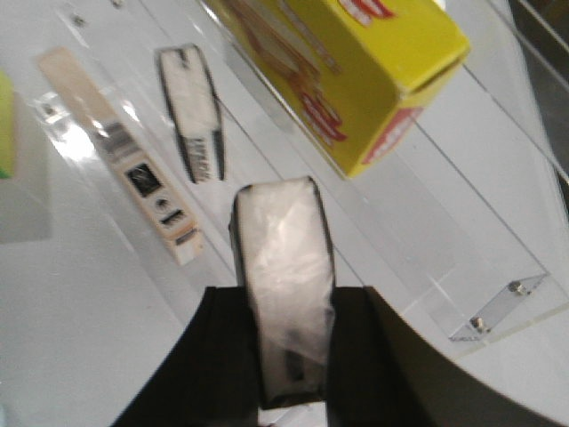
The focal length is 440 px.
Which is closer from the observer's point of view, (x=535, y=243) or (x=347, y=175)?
(x=347, y=175)

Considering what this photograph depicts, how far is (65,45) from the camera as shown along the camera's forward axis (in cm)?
39.7

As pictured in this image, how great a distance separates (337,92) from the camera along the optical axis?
19.3 cm

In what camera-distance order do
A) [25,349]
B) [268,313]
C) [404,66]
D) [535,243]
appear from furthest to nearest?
[535,243]
[25,349]
[404,66]
[268,313]

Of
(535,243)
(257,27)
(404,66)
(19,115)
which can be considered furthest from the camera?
(535,243)

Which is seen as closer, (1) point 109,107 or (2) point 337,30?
(2) point 337,30

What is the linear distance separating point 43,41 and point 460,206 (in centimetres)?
41.1

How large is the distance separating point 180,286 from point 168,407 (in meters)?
0.290

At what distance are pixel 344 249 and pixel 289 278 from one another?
0.290 meters

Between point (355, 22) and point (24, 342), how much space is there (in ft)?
1.049

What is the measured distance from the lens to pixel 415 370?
0.080 m

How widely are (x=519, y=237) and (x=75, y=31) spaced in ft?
1.491

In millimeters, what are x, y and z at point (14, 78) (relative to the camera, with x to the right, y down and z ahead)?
(-232, -108, 384)

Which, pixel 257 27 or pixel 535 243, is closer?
pixel 257 27

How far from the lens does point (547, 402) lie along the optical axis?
1.218 feet

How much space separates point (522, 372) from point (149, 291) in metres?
0.320

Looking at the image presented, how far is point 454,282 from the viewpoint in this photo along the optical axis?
393 mm

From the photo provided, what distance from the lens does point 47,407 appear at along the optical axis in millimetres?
316

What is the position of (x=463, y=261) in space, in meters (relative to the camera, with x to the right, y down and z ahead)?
(0.165, 0.053, 0.400)

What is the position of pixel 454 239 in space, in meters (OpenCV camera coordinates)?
(0.159, 0.034, 0.406)

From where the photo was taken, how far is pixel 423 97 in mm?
182

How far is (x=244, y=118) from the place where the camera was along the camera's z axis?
1.331ft

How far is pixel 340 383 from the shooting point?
0.082 metres
